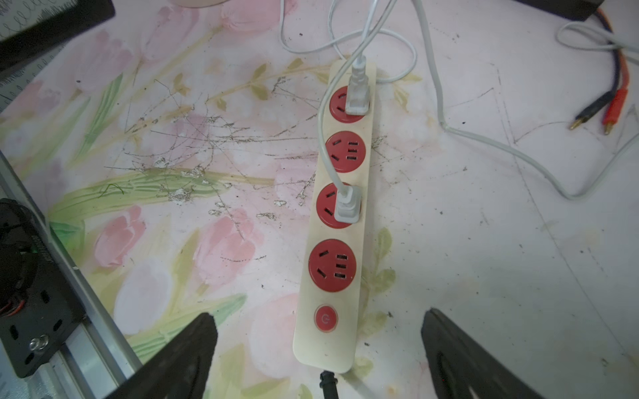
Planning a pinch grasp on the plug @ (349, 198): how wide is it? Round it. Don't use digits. two centimetres
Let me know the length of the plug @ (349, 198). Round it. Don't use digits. three centimetres
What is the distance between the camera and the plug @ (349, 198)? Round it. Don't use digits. sixteen centimetres
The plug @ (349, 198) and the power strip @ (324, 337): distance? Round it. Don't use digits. ten centimetres
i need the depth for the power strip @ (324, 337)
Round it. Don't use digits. sixteen centimetres
